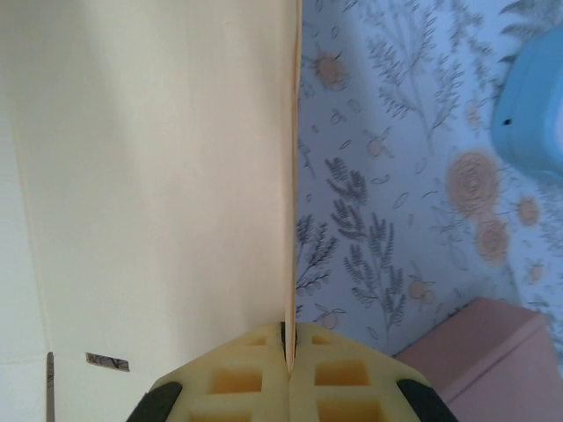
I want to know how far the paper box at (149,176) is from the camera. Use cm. Its depth is about 11.7 cm.
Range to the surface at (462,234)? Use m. It's about 0.219 m away.
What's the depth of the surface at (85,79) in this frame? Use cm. Estimated at 11.6 cm.
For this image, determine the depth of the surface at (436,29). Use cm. Depth: 20.4 cm.
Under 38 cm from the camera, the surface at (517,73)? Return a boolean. True
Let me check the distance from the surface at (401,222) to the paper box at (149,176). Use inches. About 5.7 in apart.
